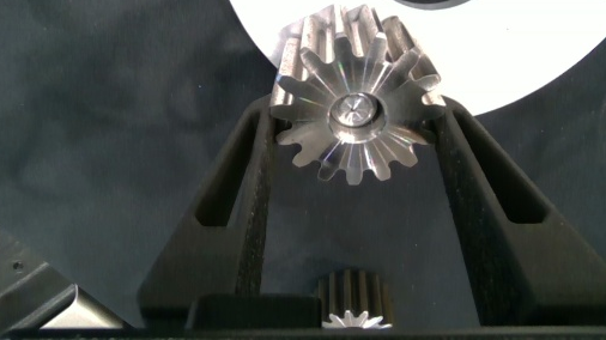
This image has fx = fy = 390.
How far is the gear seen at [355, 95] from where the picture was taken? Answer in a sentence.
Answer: The depth of the gear seen at [355, 95] is 10.9cm.
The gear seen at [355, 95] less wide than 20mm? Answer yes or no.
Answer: No
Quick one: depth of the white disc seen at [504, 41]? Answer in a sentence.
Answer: Seen from the camera, the white disc seen at [504, 41] lies at a depth of 13.2cm.
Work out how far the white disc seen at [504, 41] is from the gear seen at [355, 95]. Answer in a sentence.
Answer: The segment joining the white disc seen at [504, 41] and the gear seen at [355, 95] has a length of 6.1cm.
